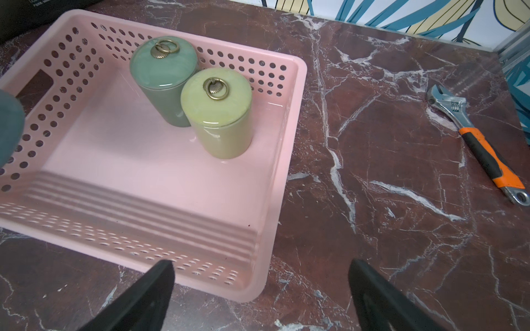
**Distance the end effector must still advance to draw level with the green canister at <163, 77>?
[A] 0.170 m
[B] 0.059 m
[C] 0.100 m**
[A]

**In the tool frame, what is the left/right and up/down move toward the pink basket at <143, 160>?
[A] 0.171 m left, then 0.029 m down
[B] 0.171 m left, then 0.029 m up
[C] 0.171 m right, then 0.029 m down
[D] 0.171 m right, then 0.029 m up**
[A]

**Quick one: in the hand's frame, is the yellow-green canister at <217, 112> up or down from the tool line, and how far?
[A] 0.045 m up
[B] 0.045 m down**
[A]

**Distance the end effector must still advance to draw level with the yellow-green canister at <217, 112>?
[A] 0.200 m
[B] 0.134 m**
[B]

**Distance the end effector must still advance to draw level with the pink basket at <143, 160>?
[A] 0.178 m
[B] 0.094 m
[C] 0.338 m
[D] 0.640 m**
[A]

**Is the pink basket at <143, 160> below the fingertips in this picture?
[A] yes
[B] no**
[B]

